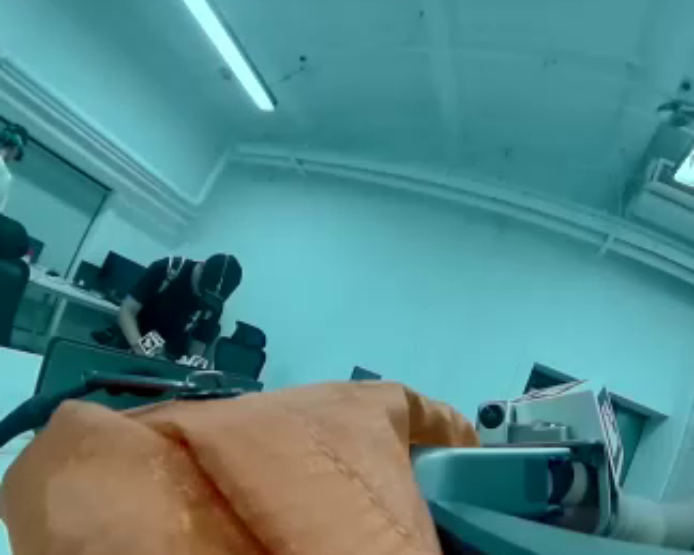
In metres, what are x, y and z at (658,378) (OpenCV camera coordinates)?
(2.307, 0.643, 1.683)

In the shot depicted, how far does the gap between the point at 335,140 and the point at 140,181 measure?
1.922 metres

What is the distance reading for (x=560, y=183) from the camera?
2362 mm

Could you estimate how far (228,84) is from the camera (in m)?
2.913

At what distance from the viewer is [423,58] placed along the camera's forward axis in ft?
6.966

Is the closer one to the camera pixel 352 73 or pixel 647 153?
pixel 647 153

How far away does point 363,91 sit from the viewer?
8.389 feet

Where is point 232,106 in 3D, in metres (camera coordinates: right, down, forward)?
(-1.146, -1.719, 3.145)

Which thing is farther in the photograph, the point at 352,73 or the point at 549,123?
the point at 352,73

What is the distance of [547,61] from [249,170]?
288.1cm

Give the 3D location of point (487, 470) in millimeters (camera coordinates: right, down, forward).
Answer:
(55, 76, 106)

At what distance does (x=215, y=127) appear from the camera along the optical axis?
334.8 cm

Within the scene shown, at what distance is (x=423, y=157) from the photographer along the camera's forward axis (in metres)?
2.842

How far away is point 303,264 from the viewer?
9.372 feet

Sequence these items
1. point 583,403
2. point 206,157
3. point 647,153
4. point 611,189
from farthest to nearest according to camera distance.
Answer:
point 206,157 → point 611,189 → point 647,153 → point 583,403

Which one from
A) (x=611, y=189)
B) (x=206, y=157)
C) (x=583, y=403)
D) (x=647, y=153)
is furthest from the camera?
(x=206, y=157)

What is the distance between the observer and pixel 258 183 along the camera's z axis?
3400 mm

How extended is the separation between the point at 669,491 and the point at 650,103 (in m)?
2.601

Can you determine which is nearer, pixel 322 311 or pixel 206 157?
pixel 322 311

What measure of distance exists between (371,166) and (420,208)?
567 millimetres

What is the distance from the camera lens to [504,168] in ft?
8.325

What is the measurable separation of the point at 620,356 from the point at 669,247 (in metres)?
0.925

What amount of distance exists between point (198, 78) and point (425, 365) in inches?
130.61
